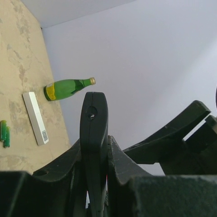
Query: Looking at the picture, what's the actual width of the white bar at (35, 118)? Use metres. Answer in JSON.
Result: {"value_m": 0.033}
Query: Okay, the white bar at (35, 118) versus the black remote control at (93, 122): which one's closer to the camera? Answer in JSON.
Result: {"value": "black remote control"}
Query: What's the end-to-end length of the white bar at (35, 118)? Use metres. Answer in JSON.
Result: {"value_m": 0.148}
